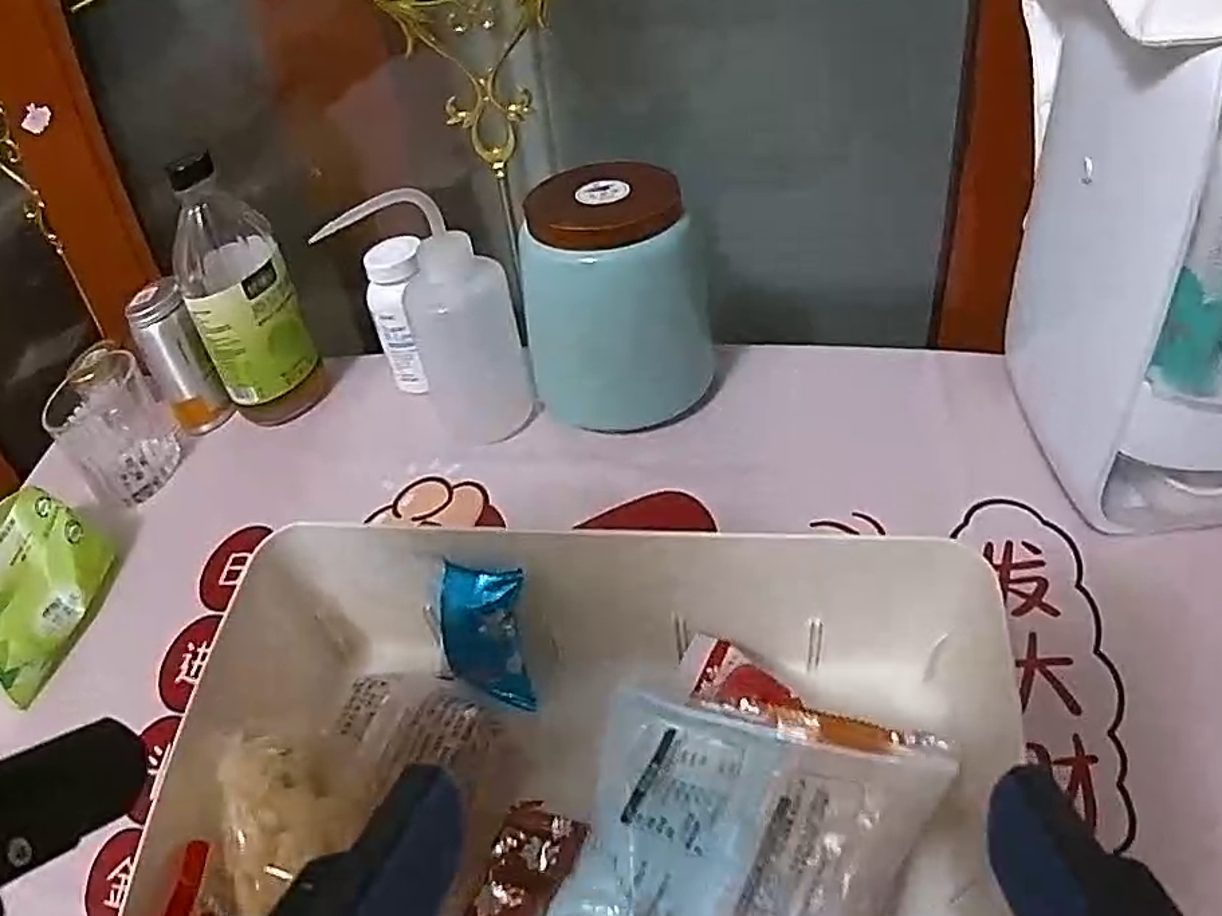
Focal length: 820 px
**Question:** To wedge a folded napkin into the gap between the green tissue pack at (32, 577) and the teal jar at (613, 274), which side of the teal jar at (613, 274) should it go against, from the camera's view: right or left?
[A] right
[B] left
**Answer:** B

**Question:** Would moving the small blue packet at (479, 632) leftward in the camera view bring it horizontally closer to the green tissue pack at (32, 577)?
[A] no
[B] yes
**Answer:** B

